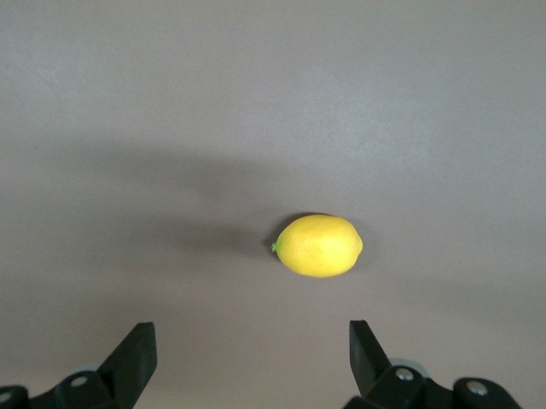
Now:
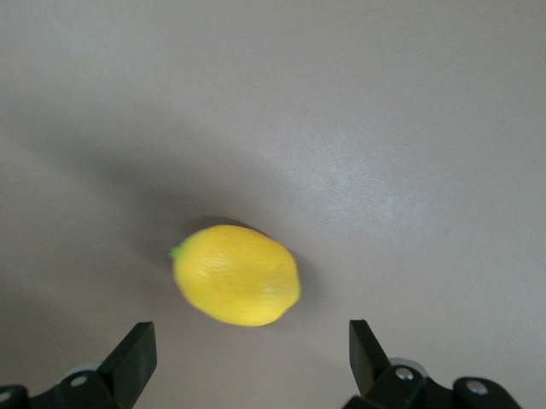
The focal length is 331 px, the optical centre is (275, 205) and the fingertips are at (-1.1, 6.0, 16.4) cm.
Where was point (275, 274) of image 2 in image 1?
[344, 237]
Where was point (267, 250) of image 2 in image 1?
[333, 224]
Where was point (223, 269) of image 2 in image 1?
[312, 246]
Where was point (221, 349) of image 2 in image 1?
[325, 297]
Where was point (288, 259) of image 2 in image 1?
[348, 224]
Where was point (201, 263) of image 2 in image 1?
[298, 247]
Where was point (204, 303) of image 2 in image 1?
[307, 270]
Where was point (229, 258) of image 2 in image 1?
[313, 238]
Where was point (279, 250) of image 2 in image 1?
[340, 221]
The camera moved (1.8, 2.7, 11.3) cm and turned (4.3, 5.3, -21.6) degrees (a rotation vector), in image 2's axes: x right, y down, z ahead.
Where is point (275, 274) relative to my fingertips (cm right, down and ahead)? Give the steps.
In image 1: (344, 237)
Lens distortion: small
Corrected for the turn = (344, 237) rotated by (-4.3, -5.3, 21.6) degrees = (293, 279)
Disparity in x = 293 − 275 = 18 px
Pixels from centre = 293 − 275 = 18 px
Depth = (focal length × move right − pixels from centre × move ahead) ÷ disparity = (331 × 1.8 − 18 × 11.3) ÷ 18 = (595.8 − 203.4) ÷ 18 = 392.4 ÷ 18 = 21.8 cm
Right of the camera = (x − centre x) × depth ÷ focal length = (275 − 275) × 21.8 ÷ 331 = 0.0 cm
Down from the camera = (y − centre y) × depth ÷ focal length = (274 − 205) × 21.8 ÷ 331 = 4.5 cm
From the fingertips = (right, down, depth) − fingertips = (0.0, 4.5, 21.8) − (-1.1, 6.0, 16.4) = (1.1, -1.5, 5.4) cm
Between the fingers? no
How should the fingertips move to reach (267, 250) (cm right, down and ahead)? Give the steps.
In image 1: (333, 224)
Lens distortion: small
Corrected for the turn = (333, 224) rotated by (-4.3, -5.3, 21.6) degrees = (287, 263)
Disparity in x = 287 − 267 = 20 px
Pixels from centre = 287 − 275 = 12 px
Depth = (focal length × move right − pixels from centre × move ahead) ÷ disparity = (331 × 1.8 − 12 × 11.3) ÷ 20 = (595.8 − 135.6) ÷ 20 = 460.2 ÷ 20 = 23.0 cm
Right of the camera = (x − centre x) × depth ÷ focal length = (267 − 275) × 23.0 ÷ 331 = -0.6 cm
Down from the camera = (y − centre y) × depth ÷ focal length = (250 − 205) × 23.0 ÷ 331 = 3.1 cm
From the fingertips = (right, down, depth) − fingertips = (-0.6, 3.1, 23.0) − (-1.1, 6.0, 16.4) = (0.5, -2.9, 6.6) cm
Between the fingers? no
